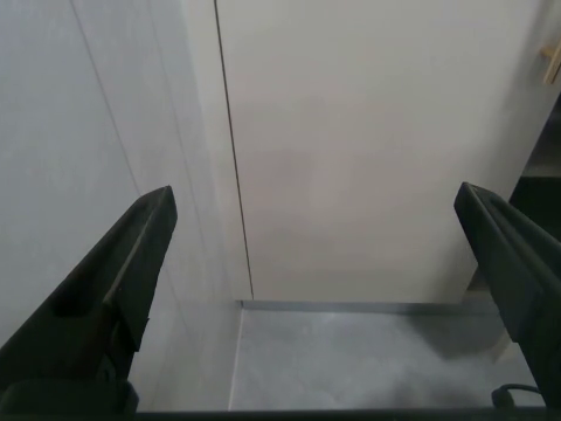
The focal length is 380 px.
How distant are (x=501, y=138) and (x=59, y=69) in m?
0.520

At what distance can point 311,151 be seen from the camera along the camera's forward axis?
1.755 ft

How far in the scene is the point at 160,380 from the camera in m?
0.367

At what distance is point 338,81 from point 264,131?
0.384 ft

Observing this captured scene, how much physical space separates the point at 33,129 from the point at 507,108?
0.515 metres

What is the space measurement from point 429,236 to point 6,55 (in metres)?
0.609

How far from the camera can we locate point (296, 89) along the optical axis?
1.562ft

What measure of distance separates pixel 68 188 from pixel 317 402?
0.652 m

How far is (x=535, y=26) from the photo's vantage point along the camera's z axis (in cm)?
41.3

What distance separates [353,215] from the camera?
61.3 cm

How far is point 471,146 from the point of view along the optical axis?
519 mm

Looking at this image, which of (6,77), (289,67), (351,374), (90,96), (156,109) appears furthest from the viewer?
(351,374)

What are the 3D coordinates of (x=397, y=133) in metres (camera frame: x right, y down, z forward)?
(0.159, -0.103, 0.510)

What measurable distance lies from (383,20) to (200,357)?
469mm

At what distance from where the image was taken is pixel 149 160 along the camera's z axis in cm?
32.0

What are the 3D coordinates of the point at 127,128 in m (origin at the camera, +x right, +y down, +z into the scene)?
(-0.111, -0.060, 0.279)

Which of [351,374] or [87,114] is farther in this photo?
[351,374]

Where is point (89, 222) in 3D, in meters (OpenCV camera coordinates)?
(-0.117, 0.008, 0.234)

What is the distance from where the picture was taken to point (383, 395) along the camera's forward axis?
0.707m

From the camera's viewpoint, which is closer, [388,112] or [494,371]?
[388,112]

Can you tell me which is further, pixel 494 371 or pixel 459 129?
pixel 494 371

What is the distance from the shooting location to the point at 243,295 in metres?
0.742

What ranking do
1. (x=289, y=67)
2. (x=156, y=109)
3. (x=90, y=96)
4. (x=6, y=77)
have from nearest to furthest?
(x=6, y=77), (x=90, y=96), (x=156, y=109), (x=289, y=67)
